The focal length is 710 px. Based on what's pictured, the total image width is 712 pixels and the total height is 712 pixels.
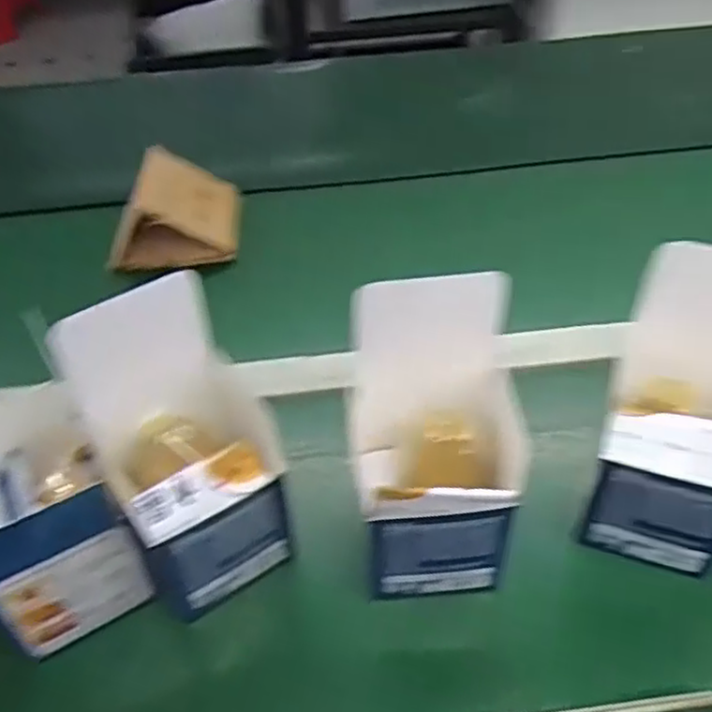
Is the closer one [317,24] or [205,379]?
[205,379]

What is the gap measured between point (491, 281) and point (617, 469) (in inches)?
5.17

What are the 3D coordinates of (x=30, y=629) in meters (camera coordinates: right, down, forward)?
(-0.182, 0.153, 0.394)

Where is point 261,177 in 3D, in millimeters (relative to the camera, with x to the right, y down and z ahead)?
(-127, -240, 953)

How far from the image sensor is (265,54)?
75.59 inches

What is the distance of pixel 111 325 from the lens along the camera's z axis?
36.8 centimetres

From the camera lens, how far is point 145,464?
427 millimetres

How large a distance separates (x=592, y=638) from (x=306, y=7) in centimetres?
207.0

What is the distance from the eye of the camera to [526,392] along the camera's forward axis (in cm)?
53.4

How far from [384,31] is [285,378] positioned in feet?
6.571

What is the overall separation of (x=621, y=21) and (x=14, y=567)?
2183mm

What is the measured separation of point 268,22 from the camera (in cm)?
243.7

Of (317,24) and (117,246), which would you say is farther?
(317,24)

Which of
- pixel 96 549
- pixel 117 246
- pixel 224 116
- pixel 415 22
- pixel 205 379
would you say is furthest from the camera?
pixel 415 22

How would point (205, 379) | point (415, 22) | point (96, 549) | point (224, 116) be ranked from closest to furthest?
1. point (96, 549)
2. point (205, 379)
3. point (224, 116)
4. point (415, 22)

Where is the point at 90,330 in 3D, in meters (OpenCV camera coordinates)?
(-0.136, -0.013, 0.361)

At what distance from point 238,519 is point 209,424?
6.9 centimetres

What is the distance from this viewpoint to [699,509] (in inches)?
15.83

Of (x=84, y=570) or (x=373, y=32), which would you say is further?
(x=373, y=32)

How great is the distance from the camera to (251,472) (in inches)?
16.42

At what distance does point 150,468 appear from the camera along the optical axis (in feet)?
1.413

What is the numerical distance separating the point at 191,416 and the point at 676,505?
0.940 feet

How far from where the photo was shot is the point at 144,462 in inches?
16.74
